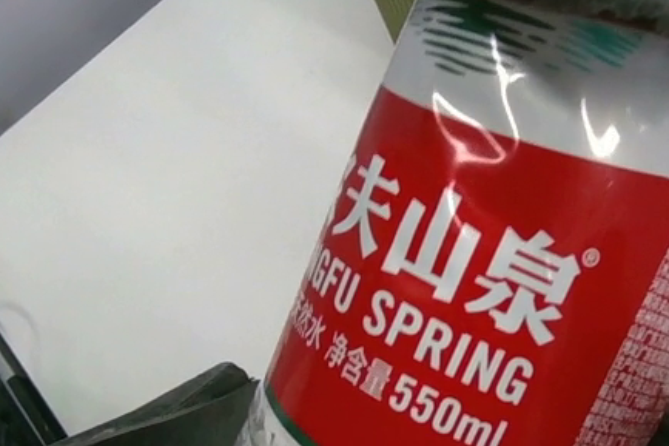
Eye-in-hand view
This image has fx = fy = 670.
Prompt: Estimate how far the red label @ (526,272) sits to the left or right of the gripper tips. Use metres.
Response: right 0.014 metres

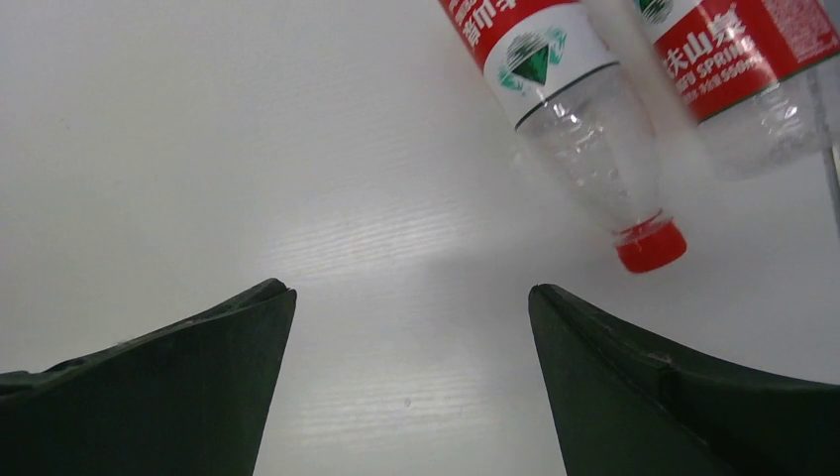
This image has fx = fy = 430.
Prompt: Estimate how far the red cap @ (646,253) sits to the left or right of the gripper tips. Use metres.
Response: right 0.121 metres

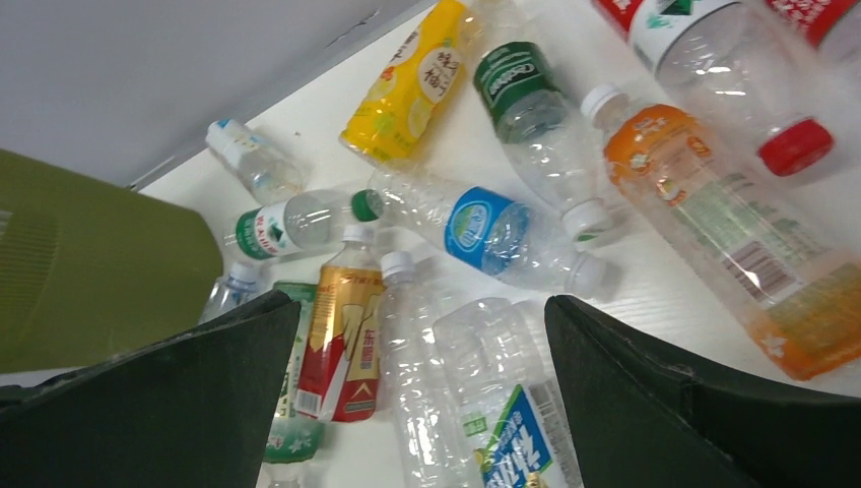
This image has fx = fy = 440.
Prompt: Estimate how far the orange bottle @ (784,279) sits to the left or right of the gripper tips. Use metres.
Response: right 0.185 metres

